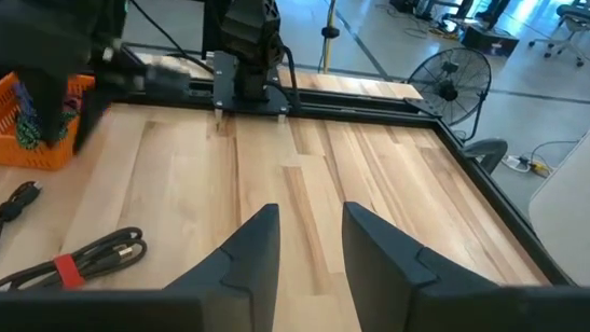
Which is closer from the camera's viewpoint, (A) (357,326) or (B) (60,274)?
(B) (60,274)

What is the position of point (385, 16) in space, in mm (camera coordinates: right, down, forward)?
(1165, -1924, 4488)

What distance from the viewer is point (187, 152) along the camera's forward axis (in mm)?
489

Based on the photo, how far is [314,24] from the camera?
3653 mm

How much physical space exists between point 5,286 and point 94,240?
0.079 meters

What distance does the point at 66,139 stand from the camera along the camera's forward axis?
0.391 meters

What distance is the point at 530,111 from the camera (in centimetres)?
313.4

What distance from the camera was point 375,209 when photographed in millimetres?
485

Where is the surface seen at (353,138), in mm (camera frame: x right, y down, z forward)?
(100, -48, 610)

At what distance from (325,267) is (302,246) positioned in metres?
0.036

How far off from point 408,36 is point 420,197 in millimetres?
3986

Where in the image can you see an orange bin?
(31,112)

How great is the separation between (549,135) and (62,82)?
3378 mm

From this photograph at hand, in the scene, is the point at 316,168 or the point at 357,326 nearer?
the point at 357,326

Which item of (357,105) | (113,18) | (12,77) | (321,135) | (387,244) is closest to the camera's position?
(387,244)

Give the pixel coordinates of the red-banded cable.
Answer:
[67,268]

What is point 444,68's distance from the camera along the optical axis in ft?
7.165

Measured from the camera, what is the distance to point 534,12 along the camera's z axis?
4.761 meters

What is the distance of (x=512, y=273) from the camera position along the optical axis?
1.481ft
